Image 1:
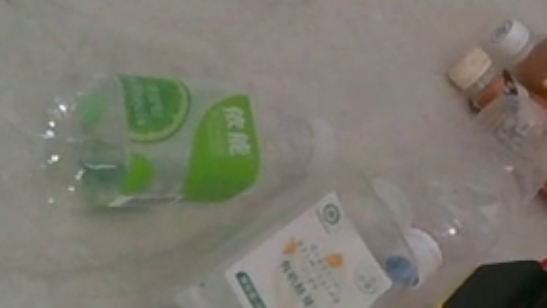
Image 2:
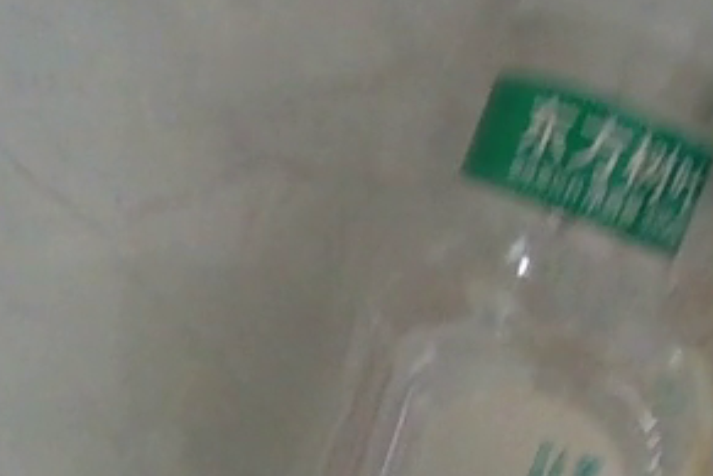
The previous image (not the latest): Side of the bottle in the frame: left.
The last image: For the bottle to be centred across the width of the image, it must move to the left.
